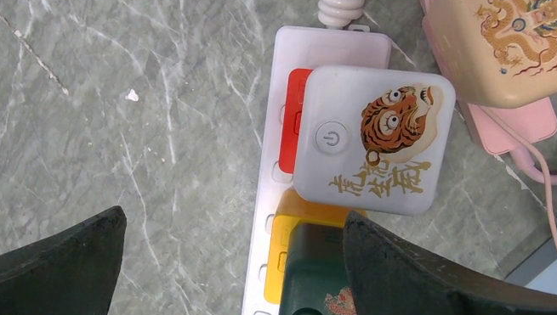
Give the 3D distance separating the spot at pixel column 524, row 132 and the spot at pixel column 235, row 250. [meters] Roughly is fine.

0.23

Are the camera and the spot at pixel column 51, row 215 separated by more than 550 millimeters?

No.

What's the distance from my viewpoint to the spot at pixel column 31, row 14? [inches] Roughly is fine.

12

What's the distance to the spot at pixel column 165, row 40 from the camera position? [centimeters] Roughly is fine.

30

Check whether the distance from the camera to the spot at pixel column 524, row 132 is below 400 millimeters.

Yes.

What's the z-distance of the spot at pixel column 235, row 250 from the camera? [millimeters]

321

